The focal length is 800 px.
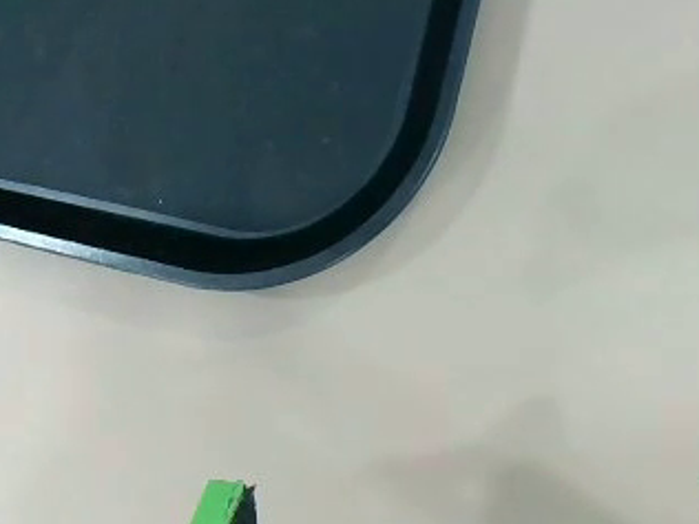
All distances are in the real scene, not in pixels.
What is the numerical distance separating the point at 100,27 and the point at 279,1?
0.06 m

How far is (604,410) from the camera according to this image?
19.7 centimetres

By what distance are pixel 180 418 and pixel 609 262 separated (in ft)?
0.41

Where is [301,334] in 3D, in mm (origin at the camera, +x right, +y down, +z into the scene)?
(-13, 19, 214)

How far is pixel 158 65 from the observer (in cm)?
22.7

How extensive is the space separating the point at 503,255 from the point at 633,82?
0.193 ft

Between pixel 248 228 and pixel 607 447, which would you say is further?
pixel 248 228

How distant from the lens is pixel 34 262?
23.3cm

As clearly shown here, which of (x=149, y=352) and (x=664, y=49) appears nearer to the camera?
(x=664, y=49)

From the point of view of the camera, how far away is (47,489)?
227mm

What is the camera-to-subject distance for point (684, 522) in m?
0.19

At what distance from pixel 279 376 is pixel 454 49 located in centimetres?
9.8

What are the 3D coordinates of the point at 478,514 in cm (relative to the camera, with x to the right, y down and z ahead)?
(3.3, 6.7, 20.2)

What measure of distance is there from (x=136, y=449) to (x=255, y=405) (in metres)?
0.04

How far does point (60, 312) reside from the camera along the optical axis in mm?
230

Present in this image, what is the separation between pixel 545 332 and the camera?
20.1cm

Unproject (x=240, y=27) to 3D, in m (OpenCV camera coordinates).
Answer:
(-0.033, -0.067, 0.222)

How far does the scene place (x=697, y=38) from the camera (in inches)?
7.81

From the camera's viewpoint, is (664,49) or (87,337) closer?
(664,49)

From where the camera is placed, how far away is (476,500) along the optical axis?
202mm
